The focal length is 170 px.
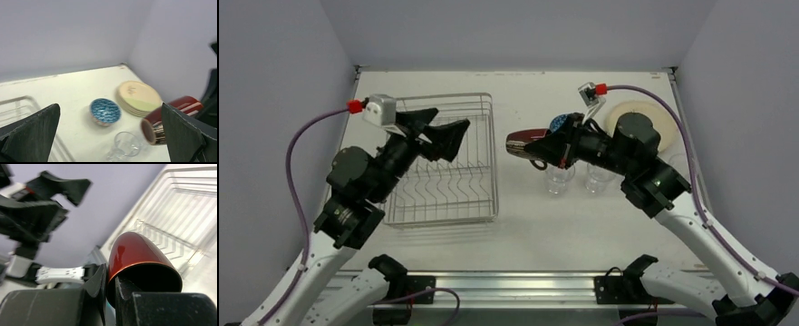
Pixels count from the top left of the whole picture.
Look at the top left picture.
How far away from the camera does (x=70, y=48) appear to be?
29.00 inches

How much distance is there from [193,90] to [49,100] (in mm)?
631

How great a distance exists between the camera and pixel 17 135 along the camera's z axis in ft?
0.287

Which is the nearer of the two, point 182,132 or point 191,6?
point 182,132

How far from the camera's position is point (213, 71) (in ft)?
0.923

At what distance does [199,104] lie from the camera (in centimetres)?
24.8

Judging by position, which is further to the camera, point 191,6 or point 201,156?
point 191,6

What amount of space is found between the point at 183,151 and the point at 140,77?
93.6cm

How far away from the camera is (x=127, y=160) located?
55.7 centimetres

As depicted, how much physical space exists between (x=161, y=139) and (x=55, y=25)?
21.98 inches

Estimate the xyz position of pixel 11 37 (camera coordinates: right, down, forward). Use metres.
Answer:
(-0.313, -0.142, 0.577)

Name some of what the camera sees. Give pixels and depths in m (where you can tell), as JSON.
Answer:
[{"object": "clear glass", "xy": [124, 150]}, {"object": "mug", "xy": [156, 119]}, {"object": "blue-patterned bowl", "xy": [105, 111], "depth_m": 0.657}]

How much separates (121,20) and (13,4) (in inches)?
17.29

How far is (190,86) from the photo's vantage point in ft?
2.601

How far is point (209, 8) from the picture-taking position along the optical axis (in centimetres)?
68.6

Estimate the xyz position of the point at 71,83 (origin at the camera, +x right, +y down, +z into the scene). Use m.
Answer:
(-0.161, 0.010, 0.769)

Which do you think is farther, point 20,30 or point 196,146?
point 20,30

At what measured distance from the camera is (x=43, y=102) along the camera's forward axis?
25.03 inches
